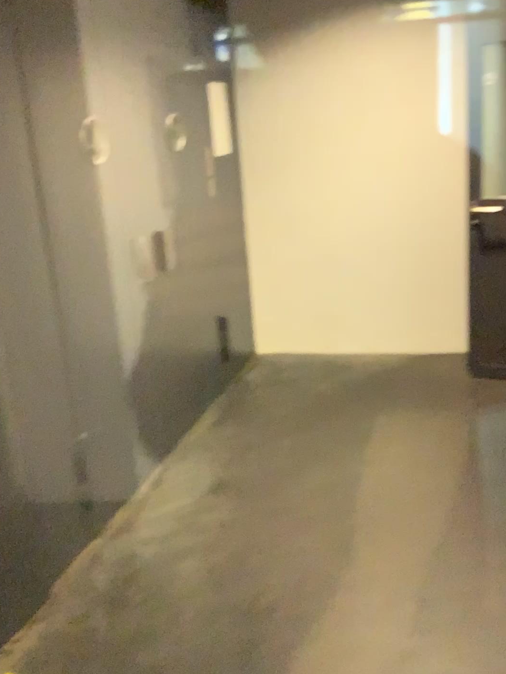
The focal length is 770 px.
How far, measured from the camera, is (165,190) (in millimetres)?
4130

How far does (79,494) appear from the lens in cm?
316

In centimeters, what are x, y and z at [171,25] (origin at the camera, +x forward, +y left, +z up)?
(415, 44, 169)

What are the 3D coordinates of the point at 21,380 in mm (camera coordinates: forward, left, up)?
(2744, 819, -152)

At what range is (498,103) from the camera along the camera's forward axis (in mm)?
4365

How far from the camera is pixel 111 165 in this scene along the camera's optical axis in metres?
3.39

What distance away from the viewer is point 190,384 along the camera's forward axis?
426 centimetres

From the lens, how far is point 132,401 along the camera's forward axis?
3565 millimetres

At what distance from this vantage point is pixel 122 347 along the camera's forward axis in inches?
135

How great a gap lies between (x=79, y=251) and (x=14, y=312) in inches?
20.4

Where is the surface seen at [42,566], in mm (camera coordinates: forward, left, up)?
(2846, 765, -836)

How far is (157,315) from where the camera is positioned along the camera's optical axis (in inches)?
154

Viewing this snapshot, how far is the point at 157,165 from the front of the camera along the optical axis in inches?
157

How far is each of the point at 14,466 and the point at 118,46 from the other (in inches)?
75.7
